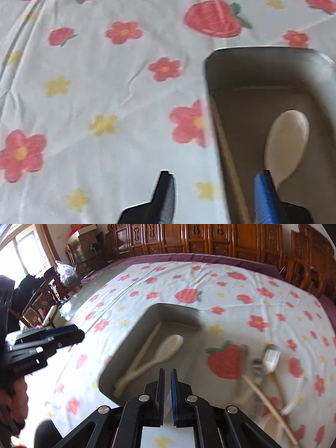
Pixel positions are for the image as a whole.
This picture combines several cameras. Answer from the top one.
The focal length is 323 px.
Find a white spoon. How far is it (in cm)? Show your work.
Location: (286, 136)
Opposite edges: (266, 142), (303, 155)
Size in the image = sqrt((303 - 266)^2 + (155 - 142)^2) = 39 px
Real size ≈ 3.4 cm
Depth = focal length * real size / size in the image = 323 * 3.4 / 39 = 28.2 cm
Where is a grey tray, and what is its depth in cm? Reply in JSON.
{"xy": [331, 145], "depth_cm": 29.0}
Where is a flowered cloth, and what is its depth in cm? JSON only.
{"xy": [59, 58], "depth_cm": 33.2}
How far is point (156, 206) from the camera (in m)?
0.099
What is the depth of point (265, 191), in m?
0.105
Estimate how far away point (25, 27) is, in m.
0.362
